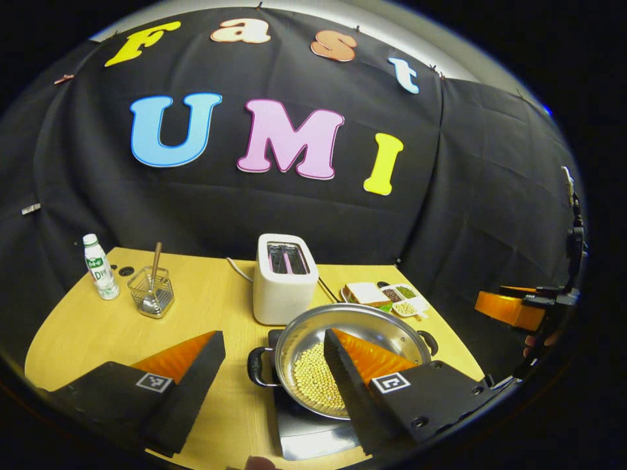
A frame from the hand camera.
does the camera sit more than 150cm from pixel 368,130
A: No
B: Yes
A

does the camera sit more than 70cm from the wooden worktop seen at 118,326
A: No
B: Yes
A

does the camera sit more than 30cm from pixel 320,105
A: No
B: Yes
B

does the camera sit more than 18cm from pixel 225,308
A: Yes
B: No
A

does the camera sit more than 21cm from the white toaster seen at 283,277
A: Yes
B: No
A

